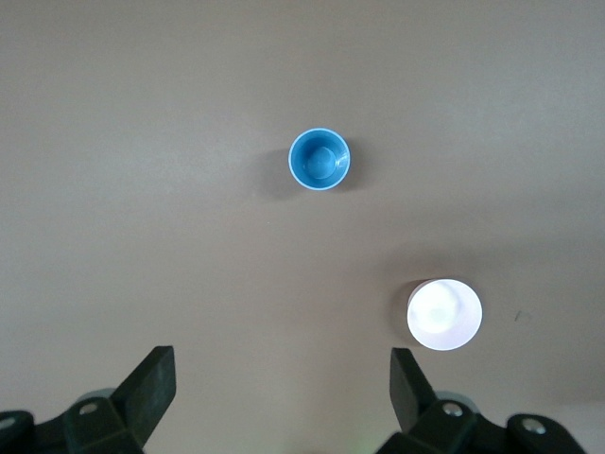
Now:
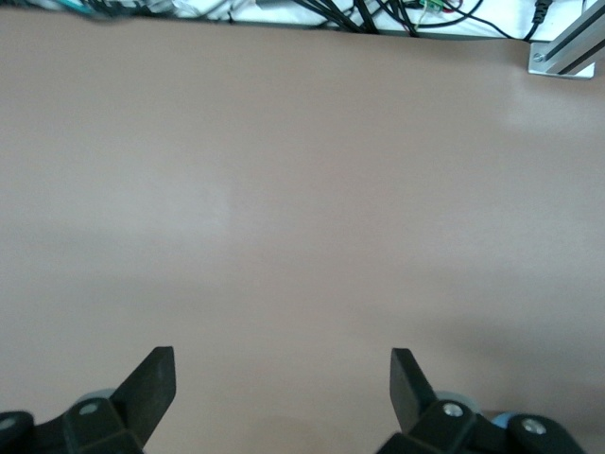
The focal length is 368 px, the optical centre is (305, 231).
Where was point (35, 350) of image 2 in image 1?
[190, 243]
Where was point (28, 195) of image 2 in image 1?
[145, 115]
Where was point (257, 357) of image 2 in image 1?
[376, 200]
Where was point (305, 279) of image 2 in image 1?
[403, 126]
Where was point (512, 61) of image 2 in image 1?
out of view
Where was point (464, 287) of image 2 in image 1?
[533, 100]
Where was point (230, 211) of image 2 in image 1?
[326, 84]
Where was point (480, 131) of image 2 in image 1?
out of view
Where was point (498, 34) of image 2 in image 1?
out of view
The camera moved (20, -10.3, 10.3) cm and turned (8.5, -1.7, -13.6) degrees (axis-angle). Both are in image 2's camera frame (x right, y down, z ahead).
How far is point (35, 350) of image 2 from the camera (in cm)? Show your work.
Match in image 1: (190, 243)
Lens distortion: small
Corrected for the turn = (190, 243) rotated by (-8.5, 1.7, 13.6) degrees = (195, 271)
Disparity in x = 195 - 35 = 160 px
Pixels from centre = 195 - 305 = -110 px
Depth = (focal length * move right - pixels from centre * move ahead) / disparity = (368 * 20 - (-110) * 10.3) / 160 = (7360 - (-1133)) / 160 = 8493 / 160 = 53.1 cm
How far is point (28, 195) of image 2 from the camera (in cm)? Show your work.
Match in image 1: (145, 115)
Lens distortion: small
Corrected for the turn = (145, 115) rotated by (-8.5, 1.7, 13.6) degrees = (188, 142)
Disparity in x = 188 - 28 = 160 px
Pixels from centre = 188 - 305 = -117 px
Depth = (focal length * move right - pixels from centre * move ahead) / disparity = (368 * 20 - (-117) * 10.3) / 160 = (7360 - (-1205.1)) / 160 = 8565.1 / 160 = 53.5 cm
